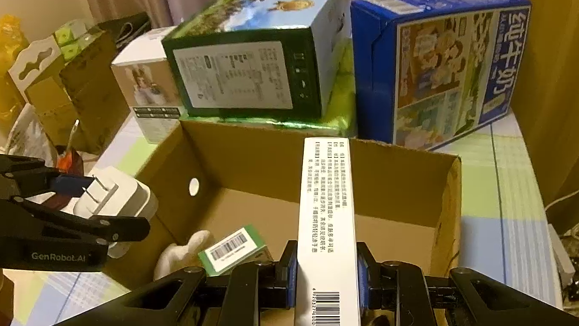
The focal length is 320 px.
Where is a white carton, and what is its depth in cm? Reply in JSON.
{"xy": [327, 306], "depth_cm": 10.8}
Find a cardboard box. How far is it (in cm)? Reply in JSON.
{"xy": [439, 55], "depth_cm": 35.8}
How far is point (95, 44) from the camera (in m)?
0.98
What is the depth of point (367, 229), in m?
0.40
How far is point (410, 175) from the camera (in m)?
0.33
